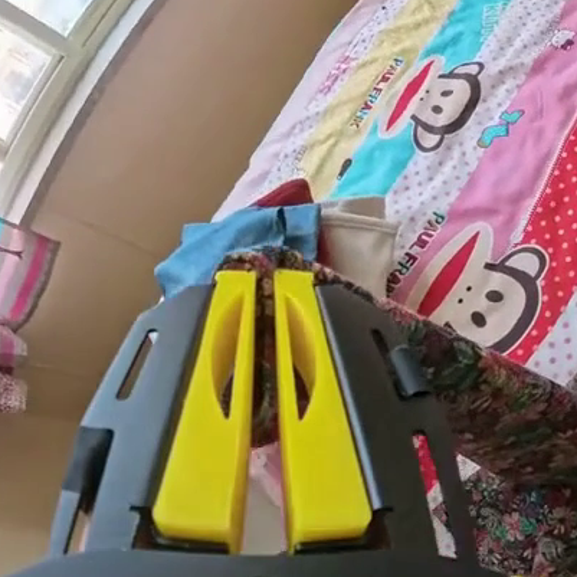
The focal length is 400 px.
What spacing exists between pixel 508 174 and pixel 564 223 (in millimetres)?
97

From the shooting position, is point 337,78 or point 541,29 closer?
point 541,29

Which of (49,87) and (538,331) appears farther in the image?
(49,87)

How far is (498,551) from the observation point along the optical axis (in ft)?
1.046

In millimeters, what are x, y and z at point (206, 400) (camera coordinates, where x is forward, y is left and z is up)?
(78, 16, -22)

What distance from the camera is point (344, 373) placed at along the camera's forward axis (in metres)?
0.085

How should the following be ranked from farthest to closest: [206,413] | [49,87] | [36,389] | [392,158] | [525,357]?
[36,389] → [49,87] → [392,158] → [525,357] → [206,413]

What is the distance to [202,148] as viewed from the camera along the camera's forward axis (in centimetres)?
124.0

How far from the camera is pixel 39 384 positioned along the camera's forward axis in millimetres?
1272

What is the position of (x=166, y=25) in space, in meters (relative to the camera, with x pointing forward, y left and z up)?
(0.987, 0.341, 0.762)

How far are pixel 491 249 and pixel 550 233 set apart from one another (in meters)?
0.073

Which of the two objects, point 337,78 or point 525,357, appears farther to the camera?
point 337,78

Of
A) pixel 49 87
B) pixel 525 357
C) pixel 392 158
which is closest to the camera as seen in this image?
pixel 525 357

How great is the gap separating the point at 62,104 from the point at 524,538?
4.397 feet

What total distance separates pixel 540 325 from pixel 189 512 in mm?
435

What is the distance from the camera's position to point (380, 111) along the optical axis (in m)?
0.608

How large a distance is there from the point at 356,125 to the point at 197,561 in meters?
0.672

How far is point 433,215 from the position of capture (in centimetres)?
50.7

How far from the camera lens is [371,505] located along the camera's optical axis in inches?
2.46

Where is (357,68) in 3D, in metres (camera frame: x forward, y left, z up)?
(0.663, -0.129, 0.395)

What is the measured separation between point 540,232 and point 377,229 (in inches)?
7.51

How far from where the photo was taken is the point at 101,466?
66 millimetres

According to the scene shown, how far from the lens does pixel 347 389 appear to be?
0.269 feet
